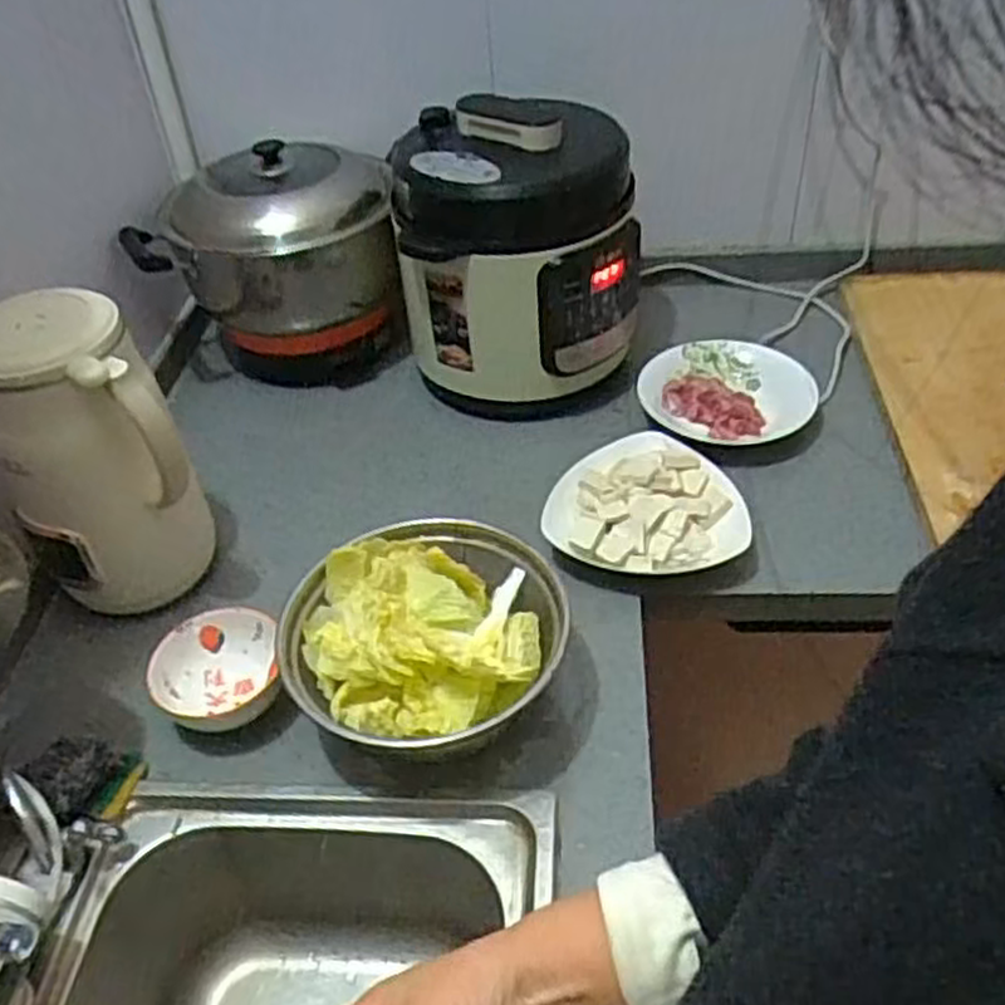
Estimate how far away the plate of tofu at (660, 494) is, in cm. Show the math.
Edges: (540, 516), (751, 516)
Physical size ≈ 21.4 cm
Size in pixels = 751 − 540 = 211 px
Focal length ≈ 920 px
Depth = focal length × physical size / size in pixels = 920 × 21.4 / 211 = 93.3 cm
